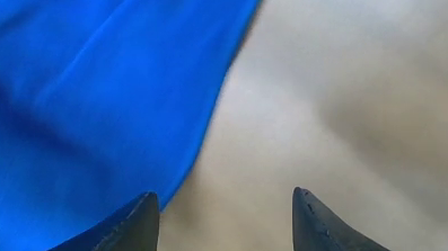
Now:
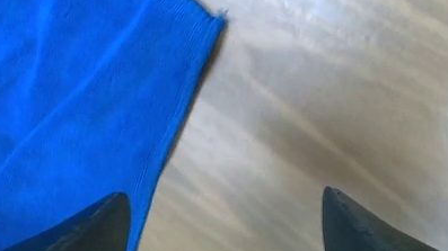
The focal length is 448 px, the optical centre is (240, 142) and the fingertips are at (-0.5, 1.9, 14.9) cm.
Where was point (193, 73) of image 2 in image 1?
out of view
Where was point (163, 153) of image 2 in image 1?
[234, 41]
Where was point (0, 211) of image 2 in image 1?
[73, 102]
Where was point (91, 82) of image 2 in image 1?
out of view
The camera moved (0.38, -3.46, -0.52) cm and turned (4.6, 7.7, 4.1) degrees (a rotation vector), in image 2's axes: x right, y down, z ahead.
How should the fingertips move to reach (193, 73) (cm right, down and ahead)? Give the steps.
Match in image 1: out of view, so can't triangulate
Depth ≈ 20.1 cm
Right of the camera = (x - centre x) · depth / focal length = (193 - 240) · 20.1 / 448 = -2.1 cm
Down from the camera = (y - centre y) · depth / focal length = (73 - 142) · 20.1 / 448 = -3.1 cm
From the fingertips = (right, down, depth) - fingertips = (-2.1, -3.1, 20.1) - (-0.5, 1.9, 14.9) = (-1.6, -5.0, 5.2) cm
Between the fingers? no
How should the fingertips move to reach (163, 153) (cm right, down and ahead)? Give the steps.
Match in image 1: (234, 41)
Lens distortion: small
Without the rotation = (234, 41) rotated by (-4.6, -7.7, -4.1) degrees = (168, 80)
Disparity in y = 80 - 153 = -73 px
Pixels from centre = 80 - 142 = -62 px
Depth = (focal length · move down - pixels from centre · move ahead) / disparity = (448 · (-3.46) - (-62) · (-0.52)) / (-73) = (-1550.08 - 32.24) / (-73) = -1582.32 / (-73) = 21.7 cm
Right of the camera = (x - centre x) · depth / focal length = (163 - 240) · 21.7 / 448 = -3.7 cm
Down from the camera = (y - centre y) · depth / focal length = (153 - 142) · 21.7 / 448 = 0.5 cm
From the fingertips = (right, down, depth) - fingertips = (-3.7, 0.5, 21.7) - (-0.5, 1.9, 14.9) = (-3.2, -1.4, 6.8) cm
Between the fingers? no
